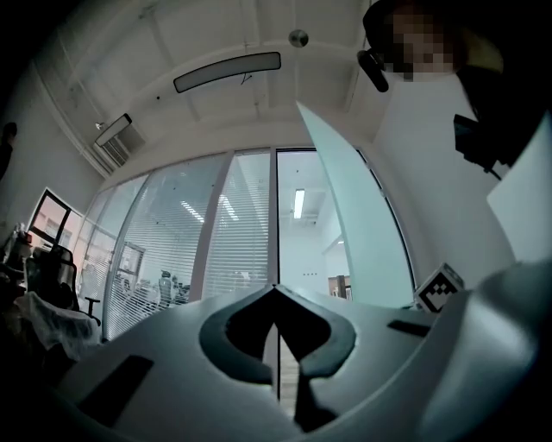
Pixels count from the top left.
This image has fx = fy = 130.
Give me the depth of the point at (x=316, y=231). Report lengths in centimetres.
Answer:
Approximately 462.6 centimetres
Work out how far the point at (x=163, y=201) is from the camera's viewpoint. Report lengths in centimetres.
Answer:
Approximately 101.3 centimetres
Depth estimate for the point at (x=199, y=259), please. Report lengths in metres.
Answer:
Approximately 0.740 metres
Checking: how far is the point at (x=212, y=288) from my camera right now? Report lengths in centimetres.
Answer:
Approximately 66.4 centimetres
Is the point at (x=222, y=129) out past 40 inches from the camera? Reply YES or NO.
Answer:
YES
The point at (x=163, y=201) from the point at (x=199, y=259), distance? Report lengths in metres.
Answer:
Approximately 0.784 metres
